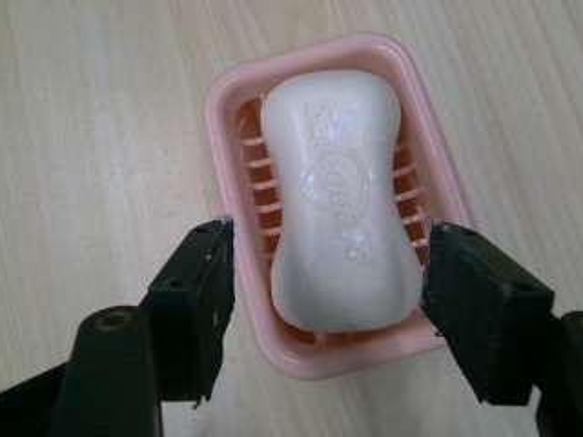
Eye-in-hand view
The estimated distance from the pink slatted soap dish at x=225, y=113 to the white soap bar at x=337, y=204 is 60 millimetres.
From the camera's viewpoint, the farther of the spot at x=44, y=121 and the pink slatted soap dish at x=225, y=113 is the spot at x=44, y=121.
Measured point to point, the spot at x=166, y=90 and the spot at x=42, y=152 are 67 millimetres apart.
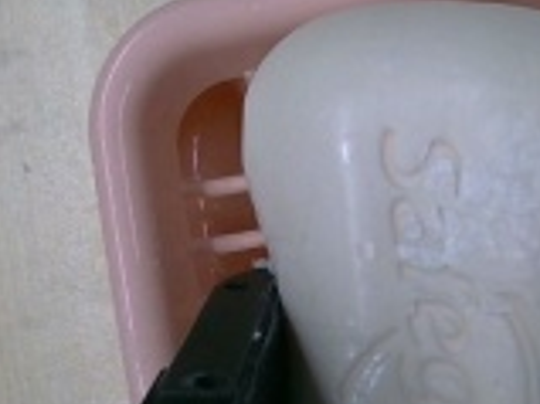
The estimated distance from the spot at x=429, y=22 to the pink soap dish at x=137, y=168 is 55 millimetres.
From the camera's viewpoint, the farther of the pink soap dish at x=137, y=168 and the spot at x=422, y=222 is the pink soap dish at x=137, y=168.
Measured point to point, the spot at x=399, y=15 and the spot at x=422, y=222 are 23 millimetres apart.
